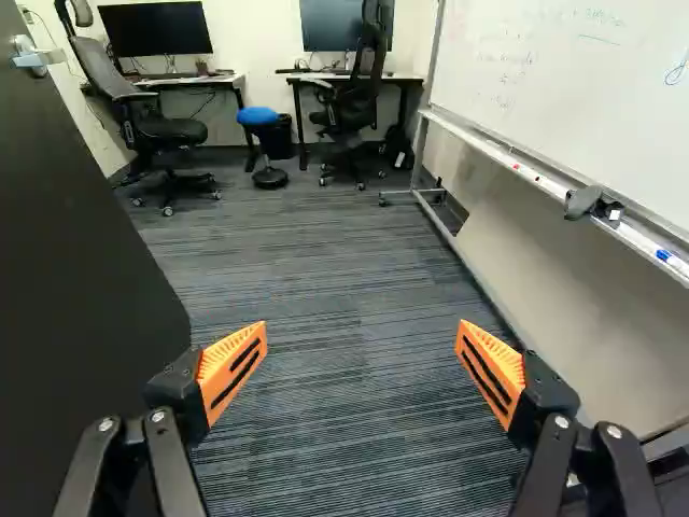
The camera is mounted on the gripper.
Of the blue-topped stool at (256, 115) and the point at (374, 379), the more distant from the viewpoint is the blue-topped stool at (256, 115).
Judging by eye, the wheeled whiteboard at (571, 86) is 0.73 metres from the camera.
The distance from the camera to the point at (385, 138) comes out to 2.90 metres.
Measured from the camera, the point at (632, 210) is 0.62 metres away.
From the camera, the point at (396, 23) is more distant than the point at (126, 44) by 0.40 metres.
In this image, the depth of the point at (339, 254) is roughly 1.60 metres.
